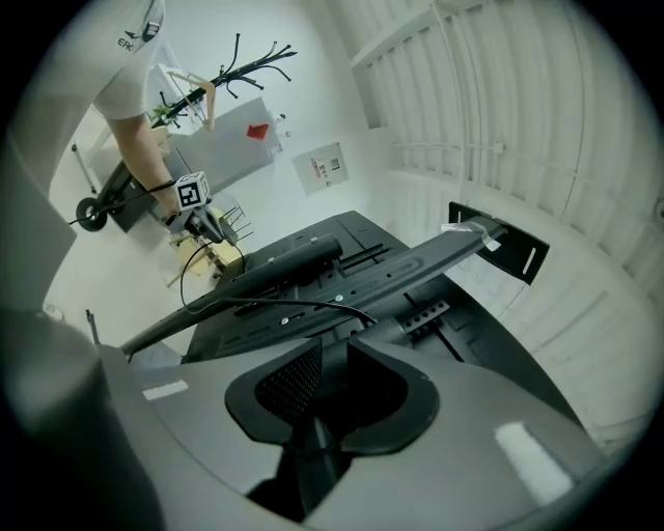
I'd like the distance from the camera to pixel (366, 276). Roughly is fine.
~0.24 metres.
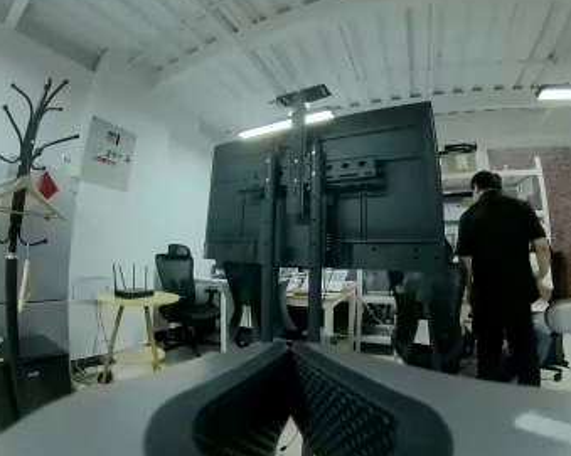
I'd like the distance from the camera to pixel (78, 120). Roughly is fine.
~1.79 metres.
